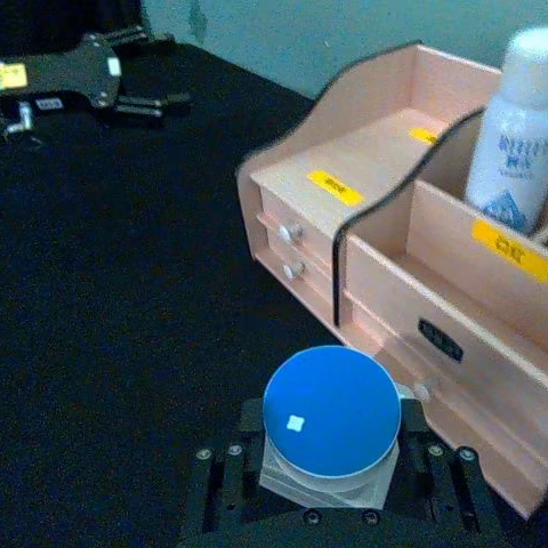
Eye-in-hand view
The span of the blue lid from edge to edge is 1.8 inches.
